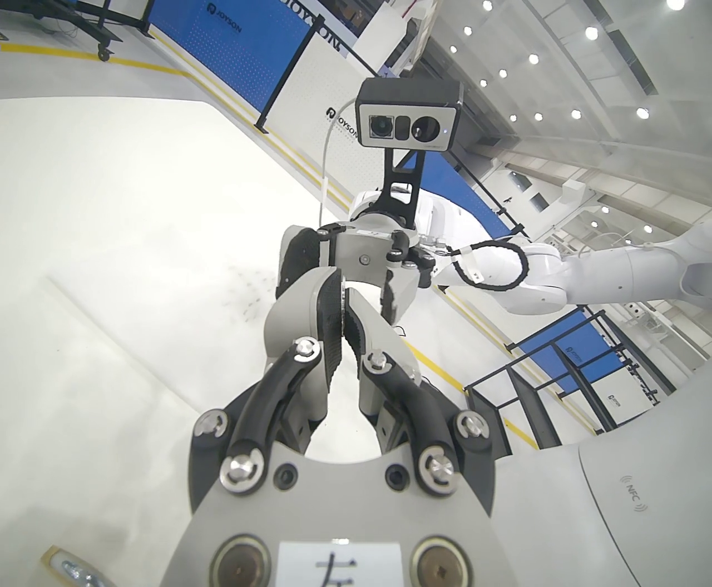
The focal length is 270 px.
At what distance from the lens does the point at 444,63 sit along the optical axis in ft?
20.62

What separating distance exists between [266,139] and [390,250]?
3.04 metres

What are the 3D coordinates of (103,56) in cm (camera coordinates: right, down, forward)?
(-166.5, -162.8, 160.2)

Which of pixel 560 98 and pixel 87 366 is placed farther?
pixel 560 98

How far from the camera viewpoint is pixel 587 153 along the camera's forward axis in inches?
196.56

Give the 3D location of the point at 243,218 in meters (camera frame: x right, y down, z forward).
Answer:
(-0.167, -0.123, 0.429)

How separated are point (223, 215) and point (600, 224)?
22.726 feet

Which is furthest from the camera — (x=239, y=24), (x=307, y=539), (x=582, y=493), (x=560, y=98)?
(x=560, y=98)

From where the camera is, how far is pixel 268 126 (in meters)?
2.70

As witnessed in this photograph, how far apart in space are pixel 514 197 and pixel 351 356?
683.2 centimetres

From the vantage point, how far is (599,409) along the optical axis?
1.42m

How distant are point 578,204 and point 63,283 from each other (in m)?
6.90

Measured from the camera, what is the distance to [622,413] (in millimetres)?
3624

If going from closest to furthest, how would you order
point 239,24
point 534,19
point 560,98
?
point 239,24 → point 534,19 → point 560,98

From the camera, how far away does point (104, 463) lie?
16.0 centimetres

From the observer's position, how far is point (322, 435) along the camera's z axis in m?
0.29

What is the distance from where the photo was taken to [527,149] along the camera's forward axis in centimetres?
597.6

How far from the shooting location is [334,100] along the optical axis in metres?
2.51

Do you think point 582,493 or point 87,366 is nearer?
point 87,366

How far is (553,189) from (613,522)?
22.419 ft

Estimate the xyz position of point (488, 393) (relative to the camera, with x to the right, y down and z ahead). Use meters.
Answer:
(1.277, 0.892, 2.354)

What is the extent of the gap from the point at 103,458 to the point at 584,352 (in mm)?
4890

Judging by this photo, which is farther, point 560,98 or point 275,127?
point 560,98
